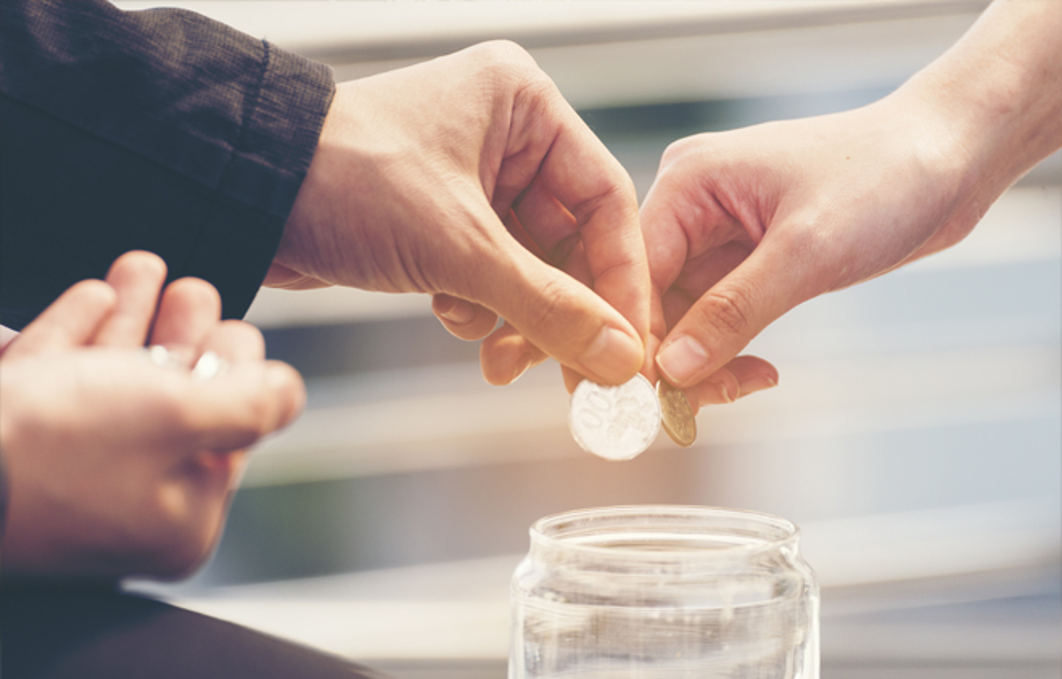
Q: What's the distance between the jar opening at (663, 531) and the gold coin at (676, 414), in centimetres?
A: 6.8
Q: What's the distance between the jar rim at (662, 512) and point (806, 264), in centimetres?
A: 10.4
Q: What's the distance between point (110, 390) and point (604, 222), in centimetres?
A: 19.6
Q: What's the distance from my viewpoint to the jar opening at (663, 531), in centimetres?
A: 31.2
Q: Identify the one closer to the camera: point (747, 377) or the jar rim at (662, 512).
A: jar rim at (662, 512)
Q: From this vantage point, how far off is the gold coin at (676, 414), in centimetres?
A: 37.3
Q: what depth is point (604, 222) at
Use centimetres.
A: 37.4
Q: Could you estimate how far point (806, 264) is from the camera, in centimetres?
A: 36.3
